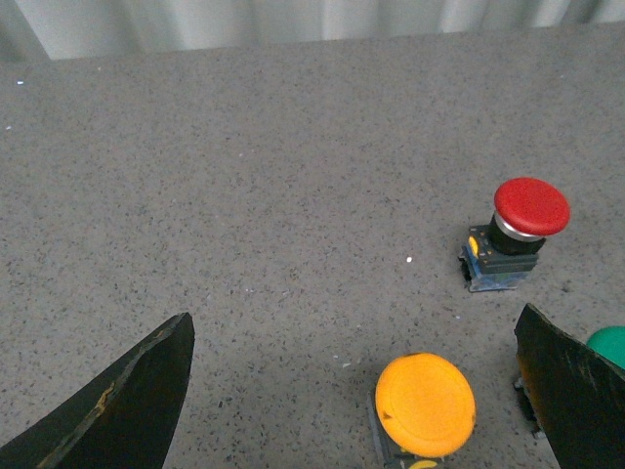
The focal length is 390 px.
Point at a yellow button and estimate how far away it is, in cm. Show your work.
Position in the image: (424, 396)
Opposite edges: (376, 405), (475, 405)
Apparent size = 475 - 376 = 99 px
Actual size ~ 3.8 cm
Depth = focal length * actual size / apparent size = 390 * 3.8 / 99 = 15.0 cm
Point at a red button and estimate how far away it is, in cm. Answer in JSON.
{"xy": [528, 202], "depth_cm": 20.2}
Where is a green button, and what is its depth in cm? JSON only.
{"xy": [606, 341], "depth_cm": 16.1}
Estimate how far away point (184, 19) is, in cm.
41.9
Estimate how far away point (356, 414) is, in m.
0.214
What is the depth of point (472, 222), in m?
0.290
